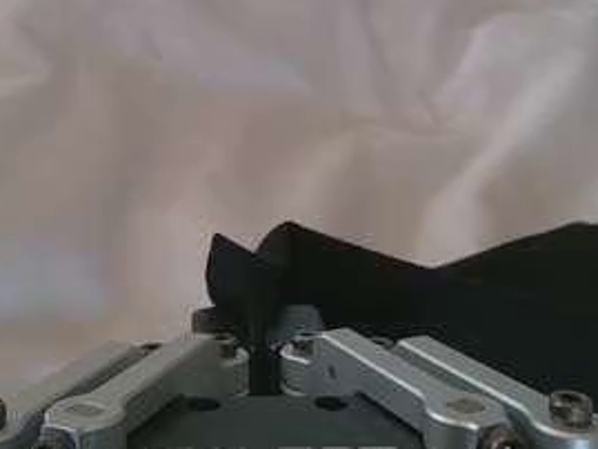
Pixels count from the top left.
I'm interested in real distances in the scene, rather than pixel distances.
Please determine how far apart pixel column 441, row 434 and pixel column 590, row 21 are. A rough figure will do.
20 inches
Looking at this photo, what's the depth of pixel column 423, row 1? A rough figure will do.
22 inches
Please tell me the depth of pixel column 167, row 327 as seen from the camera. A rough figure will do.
10 inches
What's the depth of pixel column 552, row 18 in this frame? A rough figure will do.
23 inches
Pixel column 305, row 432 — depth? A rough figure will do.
6 inches
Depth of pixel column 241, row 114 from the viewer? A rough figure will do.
15 inches
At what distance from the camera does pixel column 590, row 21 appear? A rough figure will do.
23 inches
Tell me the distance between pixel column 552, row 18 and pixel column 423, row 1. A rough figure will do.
4 inches
